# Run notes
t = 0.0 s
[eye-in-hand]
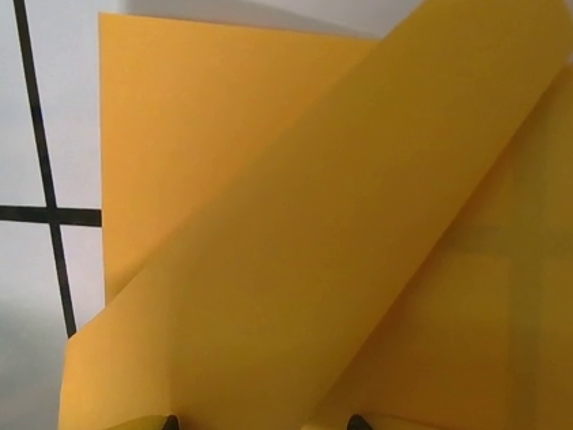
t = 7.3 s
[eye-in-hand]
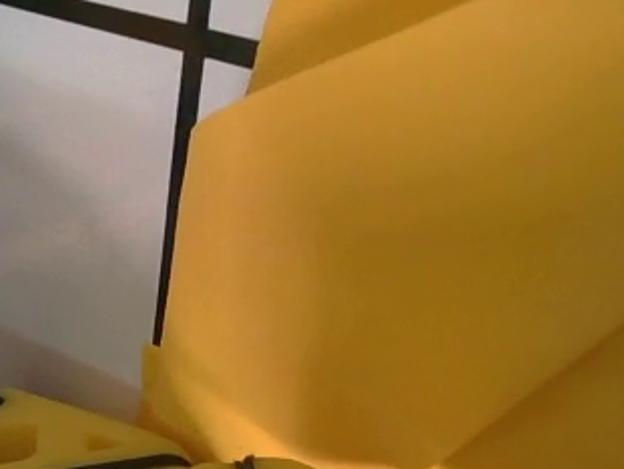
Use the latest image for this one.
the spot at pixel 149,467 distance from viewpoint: 12 centimetres
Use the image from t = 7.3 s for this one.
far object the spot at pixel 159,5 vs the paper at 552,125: the spot at pixel 159,5
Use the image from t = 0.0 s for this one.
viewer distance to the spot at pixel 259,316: 9 centimetres
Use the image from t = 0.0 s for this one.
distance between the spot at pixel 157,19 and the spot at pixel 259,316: 5 centimetres
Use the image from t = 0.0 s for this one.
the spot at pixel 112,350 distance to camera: 11 centimetres
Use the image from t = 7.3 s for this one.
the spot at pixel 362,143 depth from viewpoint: 9 centimetres
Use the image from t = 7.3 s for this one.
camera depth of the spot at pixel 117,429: 12 centimetres
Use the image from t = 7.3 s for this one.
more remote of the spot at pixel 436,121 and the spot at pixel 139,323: the spot at pixel 139,323
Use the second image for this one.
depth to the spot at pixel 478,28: 8 centimetres
